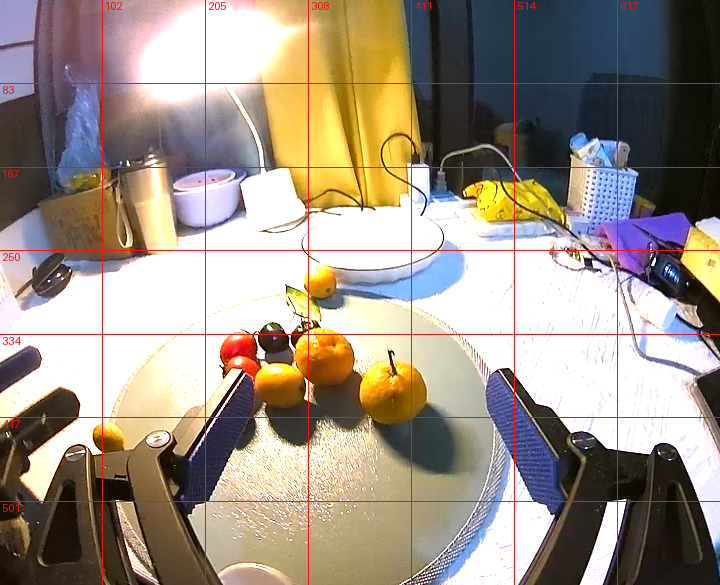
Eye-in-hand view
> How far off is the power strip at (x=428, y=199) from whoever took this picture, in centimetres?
52.1
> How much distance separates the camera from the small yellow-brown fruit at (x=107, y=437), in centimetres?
17.0
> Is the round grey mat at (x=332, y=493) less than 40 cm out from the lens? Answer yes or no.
yes
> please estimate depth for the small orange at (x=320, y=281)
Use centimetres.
32.8
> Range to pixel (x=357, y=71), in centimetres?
43.7
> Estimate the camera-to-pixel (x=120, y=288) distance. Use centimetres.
38.3
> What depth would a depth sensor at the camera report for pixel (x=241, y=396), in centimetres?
9.7
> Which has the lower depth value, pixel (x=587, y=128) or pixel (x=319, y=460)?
pixel (x=319, y=460)
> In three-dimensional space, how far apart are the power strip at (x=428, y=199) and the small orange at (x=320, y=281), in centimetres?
28.5
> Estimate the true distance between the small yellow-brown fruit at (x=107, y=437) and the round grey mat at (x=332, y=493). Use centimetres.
16.7
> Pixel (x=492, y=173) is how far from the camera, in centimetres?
48.5
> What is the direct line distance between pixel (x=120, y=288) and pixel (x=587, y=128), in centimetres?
89.3
